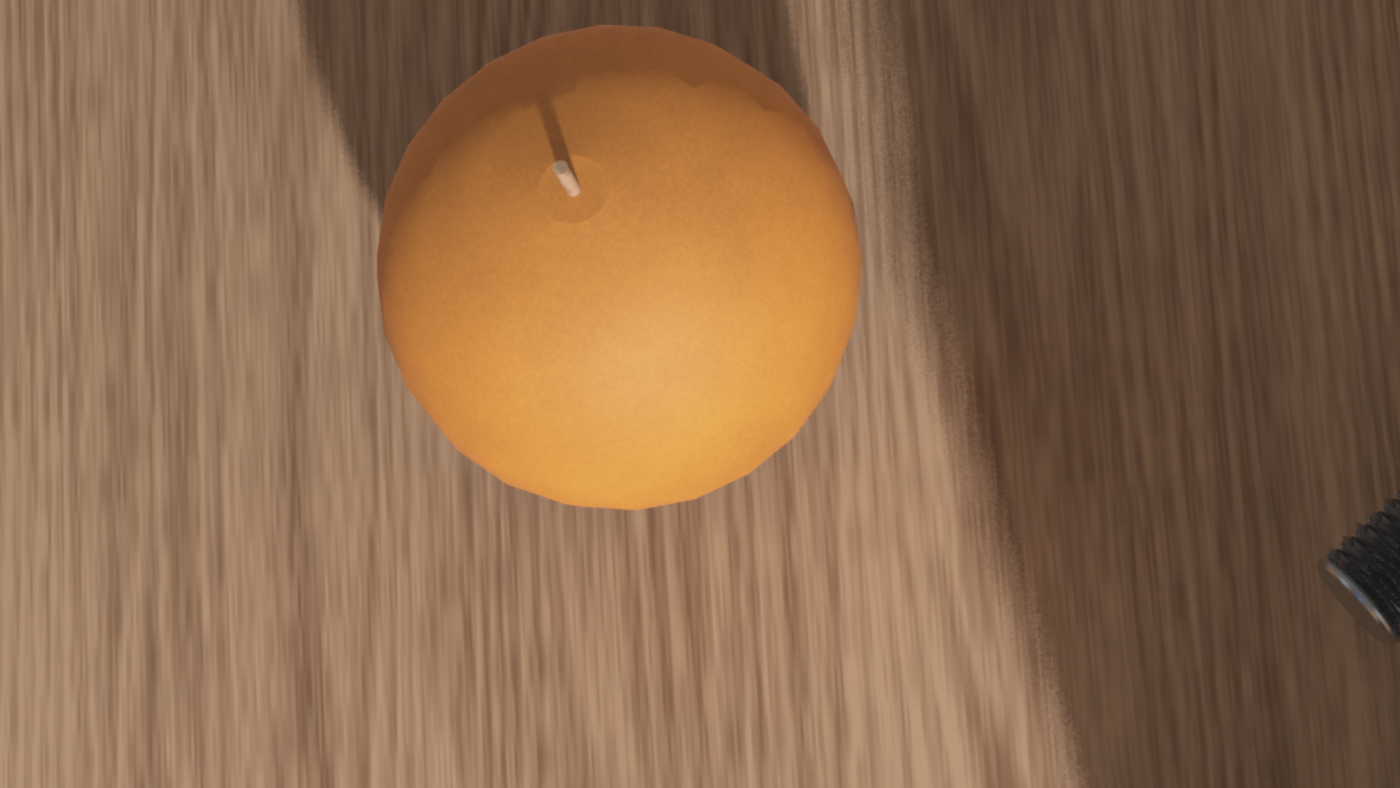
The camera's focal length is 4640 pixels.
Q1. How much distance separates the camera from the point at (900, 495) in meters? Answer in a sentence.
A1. In this image, the depth of the point at (900, 495) is roughly 0.822 meters.

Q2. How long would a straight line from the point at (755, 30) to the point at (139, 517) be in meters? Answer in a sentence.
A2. In the real scene, the point at (755, 30) and the point at (139, 517) are separated by 0.144 meters, point to point.

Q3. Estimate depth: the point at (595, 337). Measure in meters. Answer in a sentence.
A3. The point at (595, 337) lies at roughly 0.765 meters from the camera.

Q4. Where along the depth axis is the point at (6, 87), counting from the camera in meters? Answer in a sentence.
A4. Relative to the camera, the point at (6, 87) sits at a depth of 0.880 meters.

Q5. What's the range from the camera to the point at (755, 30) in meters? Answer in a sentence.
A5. The depth of the point at (755, 30) is 0.855 meters.

